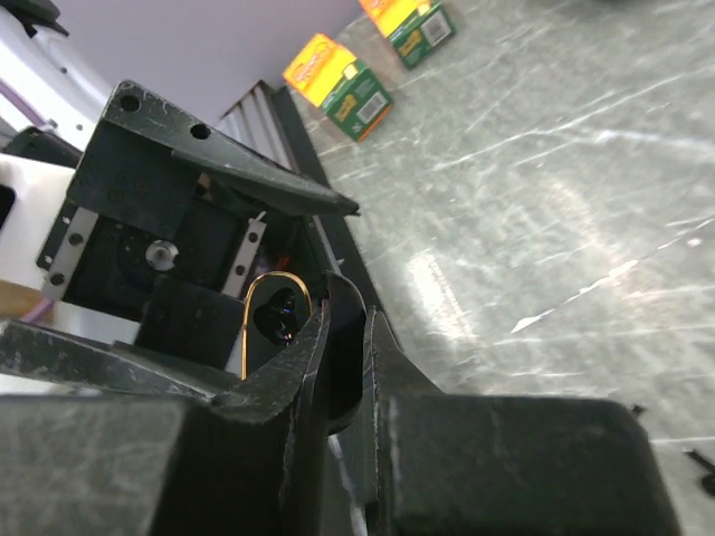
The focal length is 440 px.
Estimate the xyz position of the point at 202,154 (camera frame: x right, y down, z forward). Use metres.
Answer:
(-0.073, -0.050, 0.197)

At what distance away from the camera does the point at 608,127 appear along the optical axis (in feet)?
1.290

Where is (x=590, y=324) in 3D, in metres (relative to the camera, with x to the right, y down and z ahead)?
(0.182, 0.048, 0.354)

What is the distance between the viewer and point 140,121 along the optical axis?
19.5 centimetres

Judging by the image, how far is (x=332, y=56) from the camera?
526mm

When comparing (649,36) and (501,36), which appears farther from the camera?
(501,36)

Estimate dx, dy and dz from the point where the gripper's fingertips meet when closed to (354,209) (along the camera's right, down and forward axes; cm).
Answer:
(0.1, -4.2, 3.7)

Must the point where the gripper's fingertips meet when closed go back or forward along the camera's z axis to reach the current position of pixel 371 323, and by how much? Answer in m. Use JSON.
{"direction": "back", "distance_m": 0.021}

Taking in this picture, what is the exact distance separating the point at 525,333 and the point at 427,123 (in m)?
0.265

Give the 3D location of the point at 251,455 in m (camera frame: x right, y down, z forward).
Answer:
(-0.012, 0.020, 0.045)

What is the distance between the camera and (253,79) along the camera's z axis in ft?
2.296

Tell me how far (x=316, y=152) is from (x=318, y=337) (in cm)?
51.2

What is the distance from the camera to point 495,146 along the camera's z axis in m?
0.449

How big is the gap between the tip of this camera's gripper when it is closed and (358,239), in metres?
0.362

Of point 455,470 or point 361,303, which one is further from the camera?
point 361,303

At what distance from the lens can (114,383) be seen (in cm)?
18.3

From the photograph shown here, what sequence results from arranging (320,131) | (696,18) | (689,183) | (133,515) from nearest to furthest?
(133,515) < (689,183) < (696,18) < (320,131)

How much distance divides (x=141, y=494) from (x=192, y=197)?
0.738ft

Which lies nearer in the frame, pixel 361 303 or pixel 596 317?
pixel 361 303

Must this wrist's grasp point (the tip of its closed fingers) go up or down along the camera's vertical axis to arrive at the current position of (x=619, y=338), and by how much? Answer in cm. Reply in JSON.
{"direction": "down", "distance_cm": 3.9}

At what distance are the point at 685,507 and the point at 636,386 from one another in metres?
0.080

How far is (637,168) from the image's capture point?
0.370 metres

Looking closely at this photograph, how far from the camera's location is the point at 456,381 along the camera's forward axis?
1.305 ft

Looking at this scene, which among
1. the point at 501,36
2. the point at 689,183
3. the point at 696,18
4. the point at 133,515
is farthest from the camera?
the point at 501,36

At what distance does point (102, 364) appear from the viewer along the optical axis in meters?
0.184

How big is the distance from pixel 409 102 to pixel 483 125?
0.355 ft

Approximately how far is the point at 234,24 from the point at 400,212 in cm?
38.9
